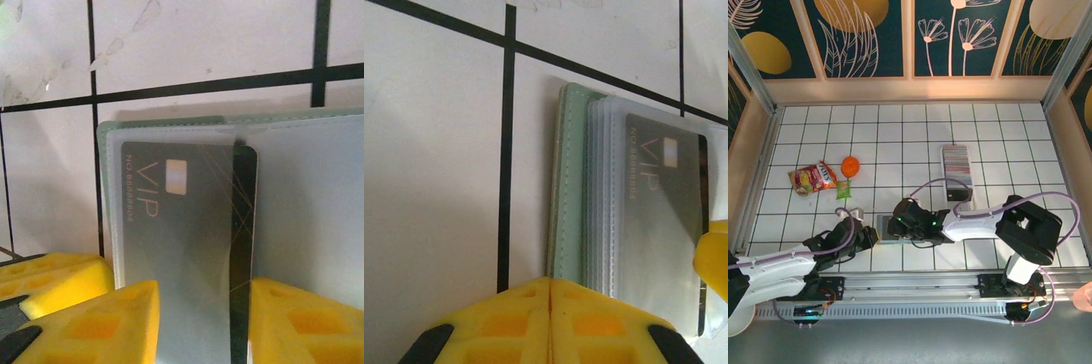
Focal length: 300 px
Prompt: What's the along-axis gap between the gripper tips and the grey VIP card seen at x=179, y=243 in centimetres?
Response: 1.4 cm

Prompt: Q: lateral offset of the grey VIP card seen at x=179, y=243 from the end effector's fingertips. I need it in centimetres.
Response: Left 0.7 cm

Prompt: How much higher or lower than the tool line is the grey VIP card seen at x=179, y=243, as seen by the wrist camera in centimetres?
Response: Up 0.9 cm

